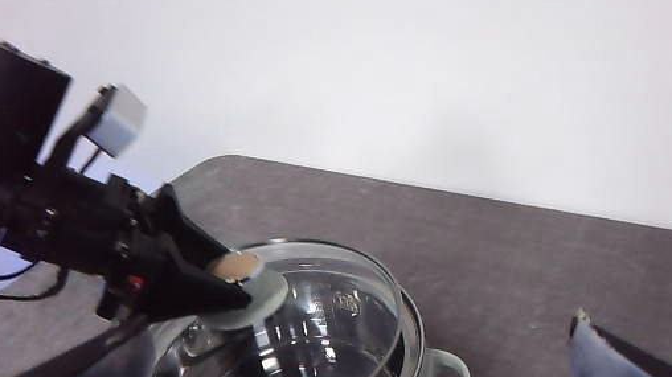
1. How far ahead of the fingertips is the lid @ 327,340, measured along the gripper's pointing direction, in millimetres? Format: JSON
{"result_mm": 358}
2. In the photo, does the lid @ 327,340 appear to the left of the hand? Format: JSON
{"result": true}
